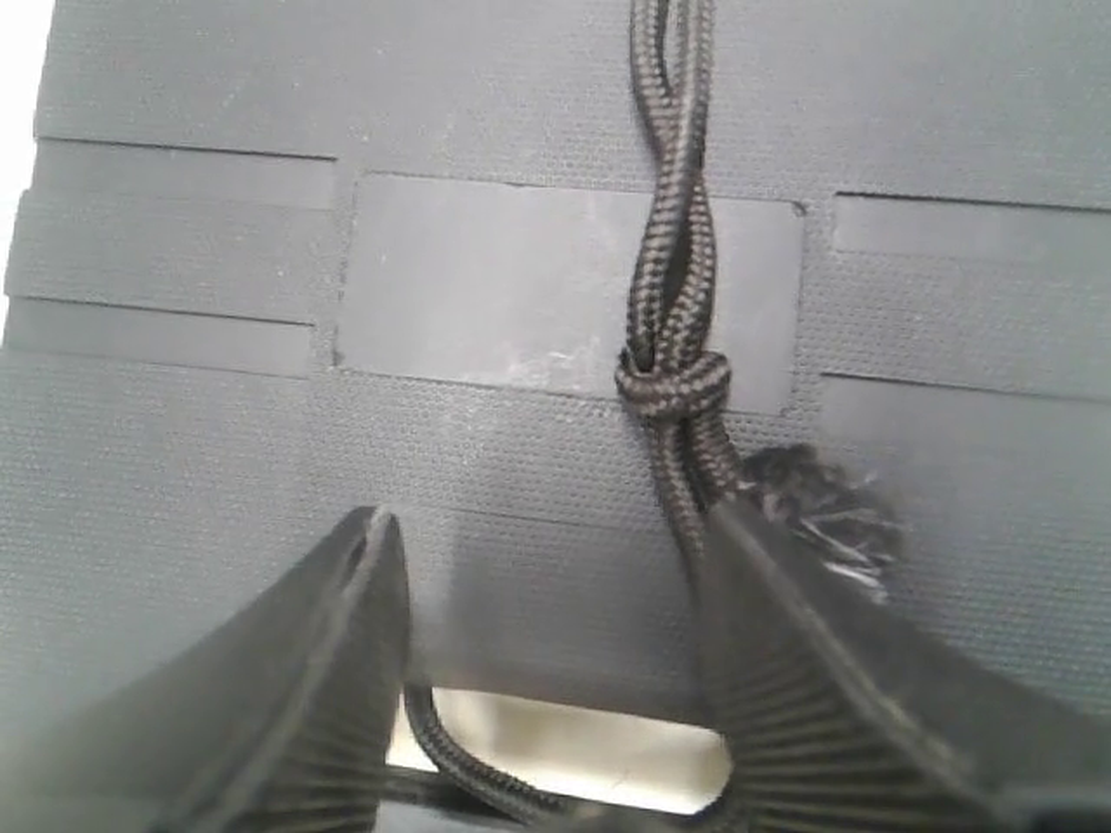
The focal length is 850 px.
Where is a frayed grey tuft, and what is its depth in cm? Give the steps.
Pixel: (825, 518)
Endpoints: (756, 451), (896, 559)
Span in the image = √((896 − 756)² + (559 − 451)²) = 177 px
Physical span ≈ 3.2 cm
Distance = focal length × physical span ÷ span in the image = 850 × 3.2 ÷ 177 = 15.4 cm
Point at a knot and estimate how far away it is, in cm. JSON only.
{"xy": [676, 380], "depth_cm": 16.6}
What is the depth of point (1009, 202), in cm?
16.8
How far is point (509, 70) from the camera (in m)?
0.18
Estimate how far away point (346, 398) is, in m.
0.18
